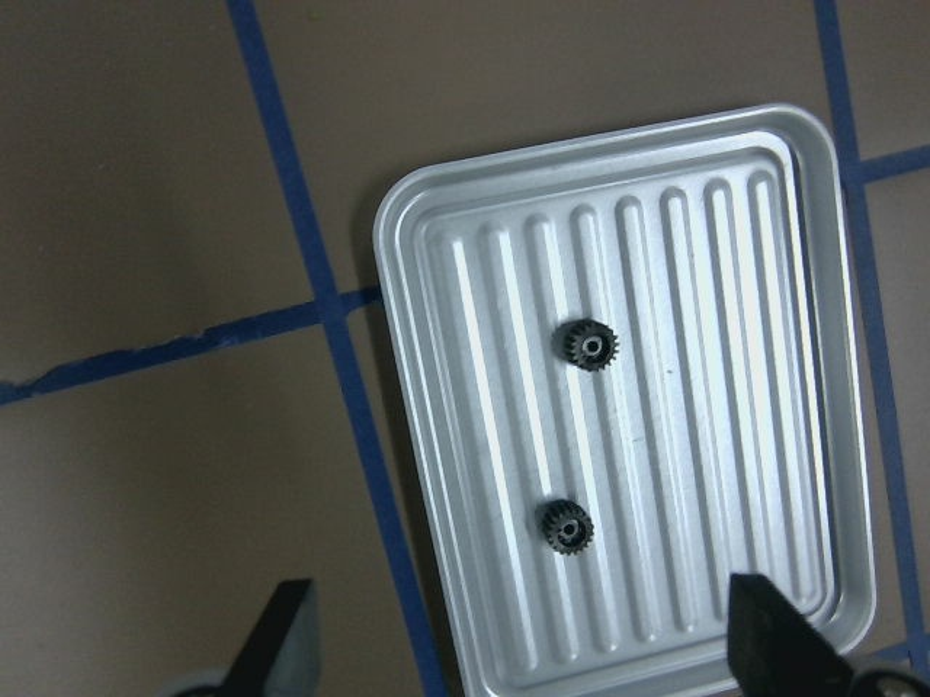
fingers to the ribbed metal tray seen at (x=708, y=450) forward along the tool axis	5.9 inches
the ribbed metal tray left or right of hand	Right
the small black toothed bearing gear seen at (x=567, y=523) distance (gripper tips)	5.6 inches
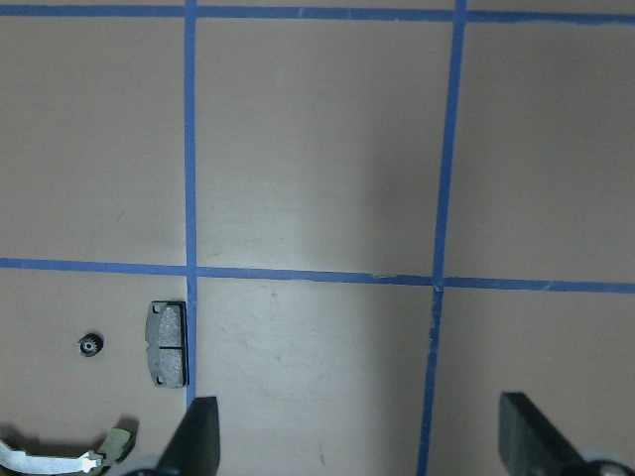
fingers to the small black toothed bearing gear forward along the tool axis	11.8 inches
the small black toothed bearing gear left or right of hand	Left
